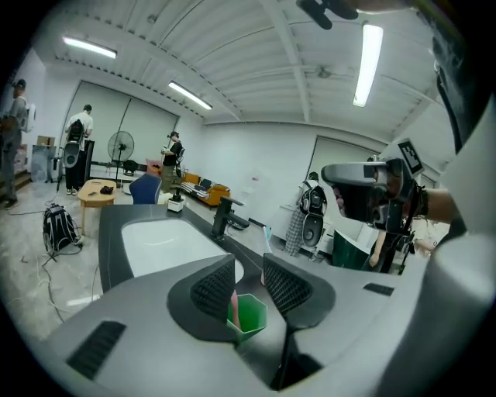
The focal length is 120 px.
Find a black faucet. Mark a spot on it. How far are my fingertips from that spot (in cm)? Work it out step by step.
Where the fingertips would meet: pixel (257, 252), depth ≈ 11.0 cm
Black faucet: pixel (222, 215), depth ≈ 47.6 cm
Forward = object depth − fingertip depth = 47.6 − 11.0 = 36.6 cm
Right of the fingertips ≈ -11.7 cm
Down from the fingertips ≈ 1.8 cm
Total distance = √(forward² + right² + down²) = √(36.6² + (-11.7)² + 1.8²) = 38.5 cm
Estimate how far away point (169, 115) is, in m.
3.097
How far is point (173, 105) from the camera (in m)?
2.942
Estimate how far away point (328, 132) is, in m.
2.308
